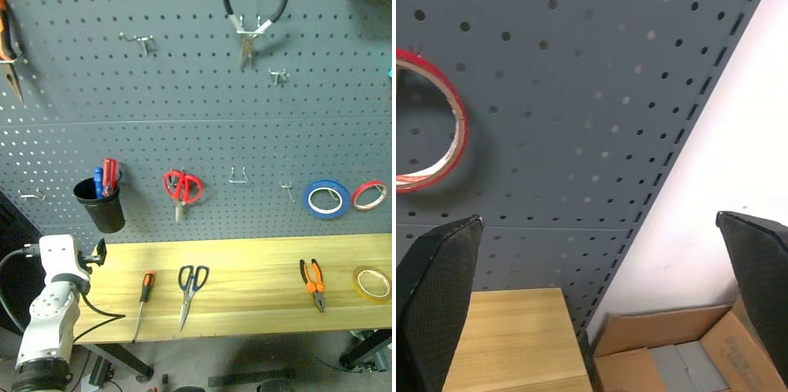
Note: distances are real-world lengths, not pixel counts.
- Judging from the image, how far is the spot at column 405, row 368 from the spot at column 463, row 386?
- Approximately 24.7 cm
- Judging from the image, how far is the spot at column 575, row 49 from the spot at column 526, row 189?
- Approximately 11.4 cm
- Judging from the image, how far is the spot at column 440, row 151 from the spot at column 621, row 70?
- Approximately 13.0 cm
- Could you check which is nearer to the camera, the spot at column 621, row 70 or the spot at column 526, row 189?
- The spot at column 621, row 70
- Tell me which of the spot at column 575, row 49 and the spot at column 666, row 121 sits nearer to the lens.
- The spot at column 575, row 49
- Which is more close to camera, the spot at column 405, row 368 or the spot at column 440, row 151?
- The spot at column 405, row 368
